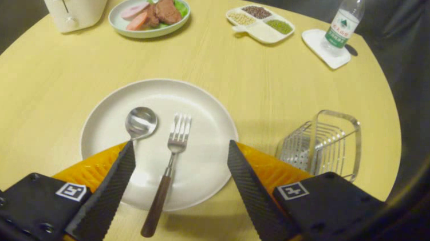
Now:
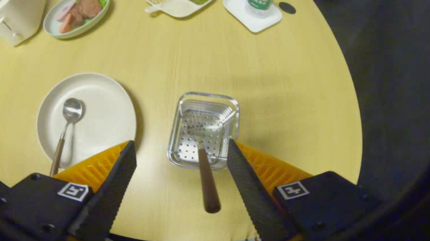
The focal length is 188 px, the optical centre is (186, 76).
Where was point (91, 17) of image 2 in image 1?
[170, 22]
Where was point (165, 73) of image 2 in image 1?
[258, 97]
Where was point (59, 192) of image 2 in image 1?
on the gripper
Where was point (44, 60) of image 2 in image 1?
[102, 56]
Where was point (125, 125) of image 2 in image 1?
[218, 149]
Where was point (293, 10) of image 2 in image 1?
[355, 53]
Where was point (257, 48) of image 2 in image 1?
[335, 83]
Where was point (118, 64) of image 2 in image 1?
[203, 79]
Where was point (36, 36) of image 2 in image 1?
[95, 29]
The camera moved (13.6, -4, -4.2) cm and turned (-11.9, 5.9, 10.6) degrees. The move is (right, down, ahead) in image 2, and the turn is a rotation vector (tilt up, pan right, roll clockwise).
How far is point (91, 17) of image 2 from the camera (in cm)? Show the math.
Match in image 1: (170, 22)
Lens distortion: too large to triangulate
Depth ≈ 42.8 cm
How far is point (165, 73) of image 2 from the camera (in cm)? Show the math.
Match in image 1: (258, 97)
Lens distortion: too large to triangulate
Depth ≈ 36.8 cm
